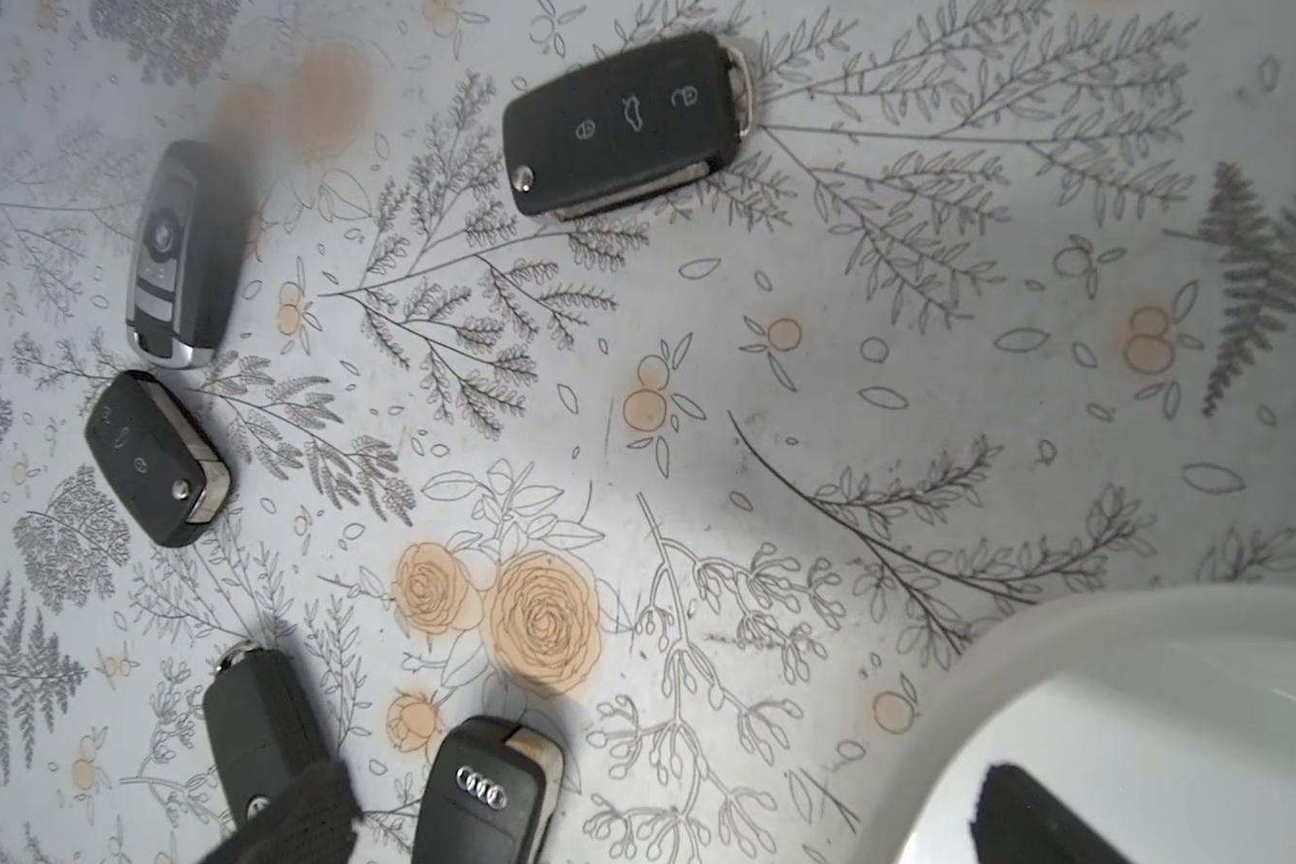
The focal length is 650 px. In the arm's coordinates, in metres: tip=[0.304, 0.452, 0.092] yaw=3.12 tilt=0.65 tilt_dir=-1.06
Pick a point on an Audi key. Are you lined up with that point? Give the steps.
Audi key: at (484, 845)
Where the gripper would land, going straight down: (770, 674)
Gap right in the picture: about -0.072 m
Gap up in the picture: about -0.044 m
Picture right, in the arm's axes = (cos(yaw), sin(yaw)) = (cos(3.12), sin(3.12)) = (-1.000, 0.022)
Picture up, in the arm's axes = (-sin(yaw), cos(yaw)) = (-0.022, -1.000)
Move = gap right * picture right + gap up * picture up = -0.072 * (-1.000, 0.022) + (-0.044) * (-0.022, -1.000) = (0.073, 0.042) m
Target = tip + move = (0.304, 0.452) + (0.073, 0.042) = (0.377, 0.494) m
Distance to move = sqrt(0.073^2 + 0.042^2) = 0.084 m
Lined up (within 0.02 m)? 0.084 >= 0.02, so no
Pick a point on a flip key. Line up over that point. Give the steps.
Flip key: at (628, 120)
Where the gripper would land, going straight down: (770, 674)
Gap right in the picture: about -0.032 m
Gap up in the picture: about 0.131 m
Picture right, in the arm's axes = (cos(yaw), sin(yaw)) = (cos(3.12), sin(3.12)) = (-1.000, 0.022)
Picture up, in the arm's axes = (-sin(yaw), cos(yaw)) = (-0.022, -1.000)
Move = gap right * picture right + gap up * picture up = -0.032 * (-1.000, 0.022) + 0.131 * (-0.022, -1.000) = (0.029, -0.132) m
Target = tip + move = (0.304, 0.452) + (0.029, -0.132) = (0.333, 0.320) m
Distance to move = sqrt(0.029^2 + (-0.132)^2) = 0.135 m
Lined up to begin with (within 0.02 m)? 0.135 >= 0.02, so no
